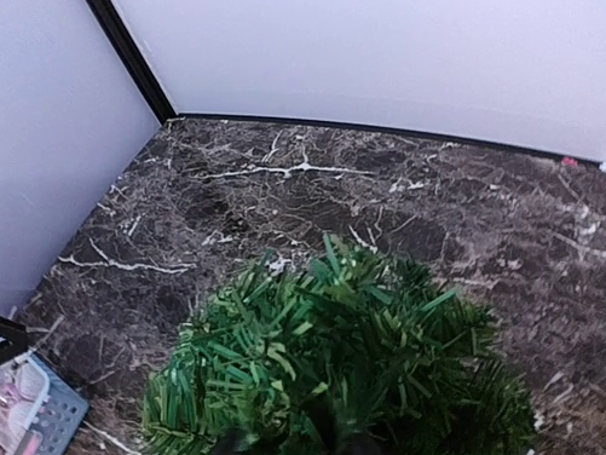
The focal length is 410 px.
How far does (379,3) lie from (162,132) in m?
0.482

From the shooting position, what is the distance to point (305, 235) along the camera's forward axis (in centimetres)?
49.9

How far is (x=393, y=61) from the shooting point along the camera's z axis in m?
0.509

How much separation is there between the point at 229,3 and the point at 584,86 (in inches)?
19.33

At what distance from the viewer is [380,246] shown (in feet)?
1.506

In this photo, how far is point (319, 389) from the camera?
0.092 m

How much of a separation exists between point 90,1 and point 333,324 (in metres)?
0.765

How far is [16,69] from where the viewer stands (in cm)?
52.4

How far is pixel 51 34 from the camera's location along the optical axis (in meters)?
0.563

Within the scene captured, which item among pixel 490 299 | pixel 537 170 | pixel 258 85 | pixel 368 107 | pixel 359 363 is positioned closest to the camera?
pixel 359 363

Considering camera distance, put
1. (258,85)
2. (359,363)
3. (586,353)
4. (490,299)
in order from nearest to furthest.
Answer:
1. (359,363)
2. (586,353)
3. (490,299)
4. (258,85)

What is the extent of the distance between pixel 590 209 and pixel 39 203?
2.682ft

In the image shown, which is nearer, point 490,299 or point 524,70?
point 490,299

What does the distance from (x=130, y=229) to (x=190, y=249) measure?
0.136 m

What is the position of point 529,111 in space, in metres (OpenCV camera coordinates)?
(0.292, -0.149, 0.467)

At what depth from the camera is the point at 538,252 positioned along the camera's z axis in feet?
1.297

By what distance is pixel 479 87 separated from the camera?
1.567ft

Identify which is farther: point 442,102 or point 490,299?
point 442,102

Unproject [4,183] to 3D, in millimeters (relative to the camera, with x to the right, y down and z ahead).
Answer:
(-483, -73, 548)

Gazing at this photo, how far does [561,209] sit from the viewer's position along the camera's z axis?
0.415 meters

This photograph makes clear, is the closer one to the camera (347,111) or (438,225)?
(438,225)

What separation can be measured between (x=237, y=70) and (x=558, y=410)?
644 mm

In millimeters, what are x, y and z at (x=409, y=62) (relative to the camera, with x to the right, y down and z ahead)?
(139, -215, 500)
